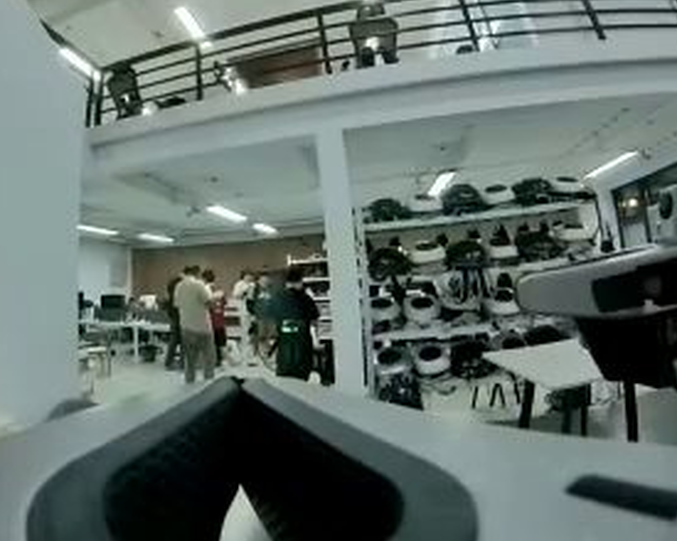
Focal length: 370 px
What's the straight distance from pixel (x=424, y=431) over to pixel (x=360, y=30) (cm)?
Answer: 383.0 centimeters
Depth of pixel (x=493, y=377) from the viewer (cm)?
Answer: 305.1 centimeters
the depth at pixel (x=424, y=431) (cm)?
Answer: 8.7 centimeters
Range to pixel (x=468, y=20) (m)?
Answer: 2.898 meters
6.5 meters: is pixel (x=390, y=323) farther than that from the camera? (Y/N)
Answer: N
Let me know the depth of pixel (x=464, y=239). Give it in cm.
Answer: 320.2 centimeters
